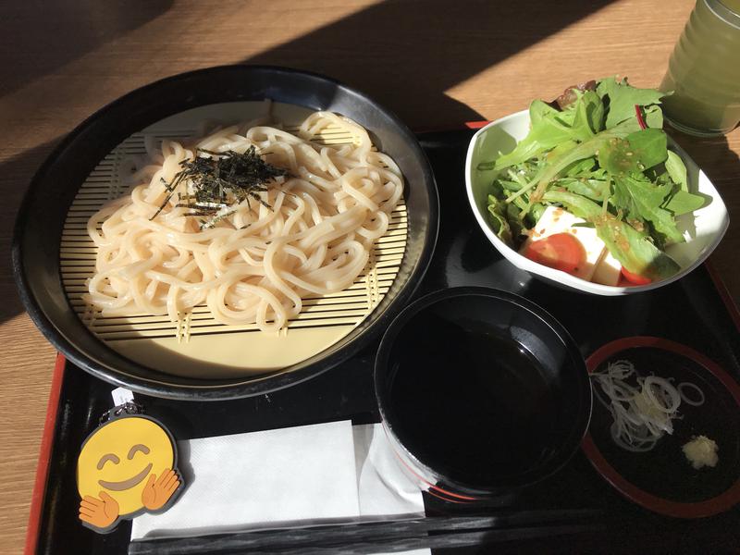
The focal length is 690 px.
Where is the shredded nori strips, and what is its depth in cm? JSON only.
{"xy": [221, 182], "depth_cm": 40.3}
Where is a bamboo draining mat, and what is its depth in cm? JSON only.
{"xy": [199, 327], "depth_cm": 39.0}
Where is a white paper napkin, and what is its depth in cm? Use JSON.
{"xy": [287, 482], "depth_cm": 34.0}
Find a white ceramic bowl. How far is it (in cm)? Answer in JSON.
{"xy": [689, 225], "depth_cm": 39.5}
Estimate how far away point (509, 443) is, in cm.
31.3
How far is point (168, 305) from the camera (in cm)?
39.1
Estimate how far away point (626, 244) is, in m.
0.371
